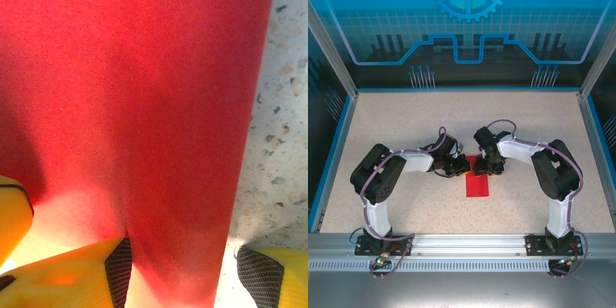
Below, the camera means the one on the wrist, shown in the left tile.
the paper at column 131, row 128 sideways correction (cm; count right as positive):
-1.8
